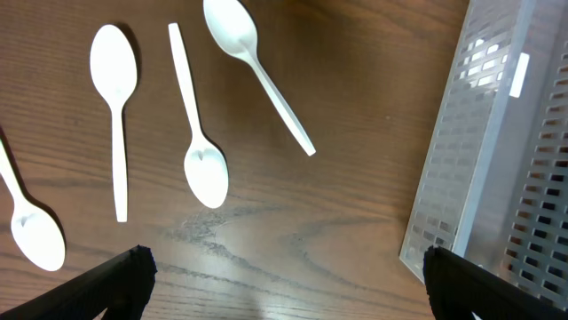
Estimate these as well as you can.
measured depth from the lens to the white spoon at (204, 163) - 26.2 cm
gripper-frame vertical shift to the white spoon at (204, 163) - Down by 4.5 cm
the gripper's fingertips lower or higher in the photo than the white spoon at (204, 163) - Lower
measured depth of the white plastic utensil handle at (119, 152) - 25.5 cm
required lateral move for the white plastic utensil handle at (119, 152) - Left
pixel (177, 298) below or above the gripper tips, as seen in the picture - Below
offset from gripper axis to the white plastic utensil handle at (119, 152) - Left by 14.8 cm, down by 3.3 cm
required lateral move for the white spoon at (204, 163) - Left
